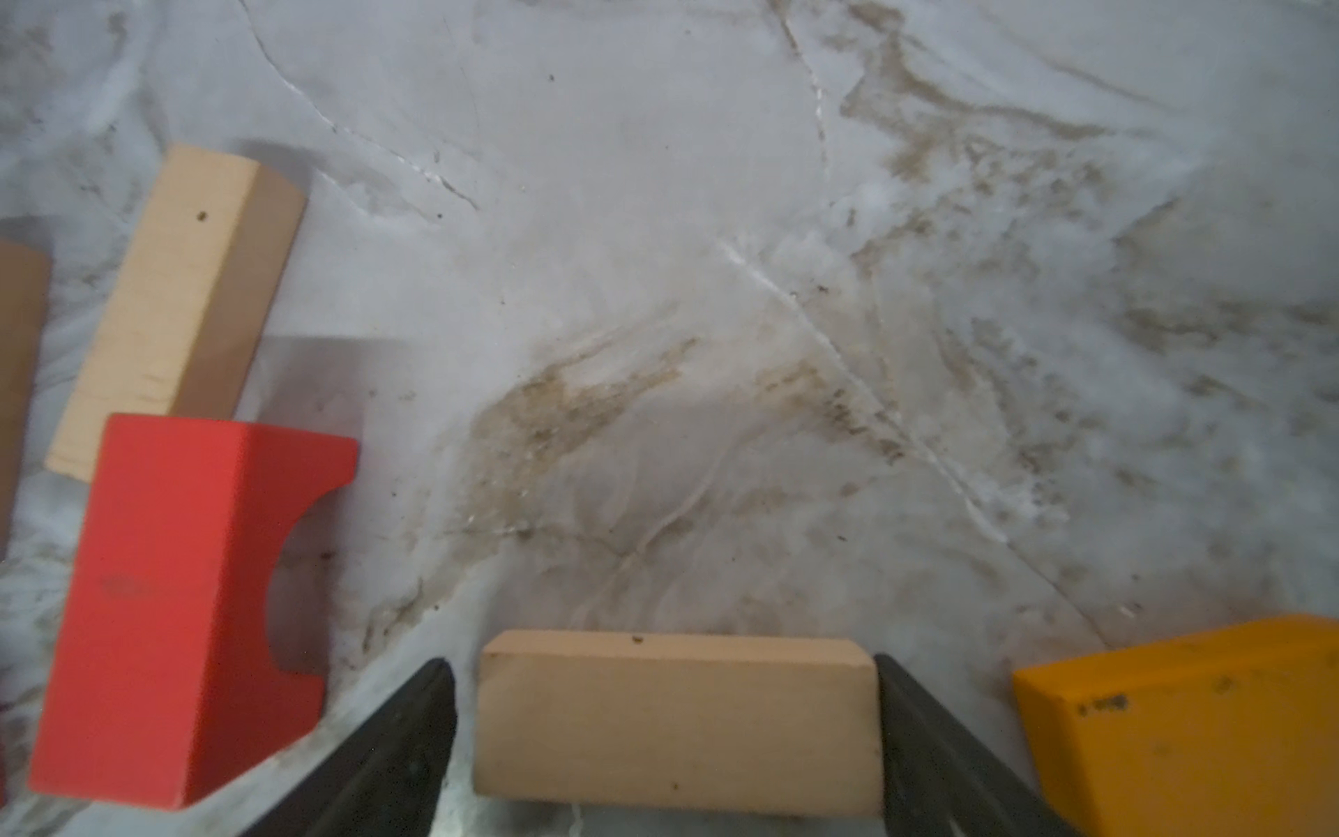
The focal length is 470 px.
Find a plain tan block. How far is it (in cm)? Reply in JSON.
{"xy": [616, 719], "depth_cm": 8.7}
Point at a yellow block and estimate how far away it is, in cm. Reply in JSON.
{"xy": [1183, 736], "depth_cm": 8.0}
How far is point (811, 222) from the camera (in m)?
0.11
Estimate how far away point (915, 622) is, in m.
0.10
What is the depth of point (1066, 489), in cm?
10.0
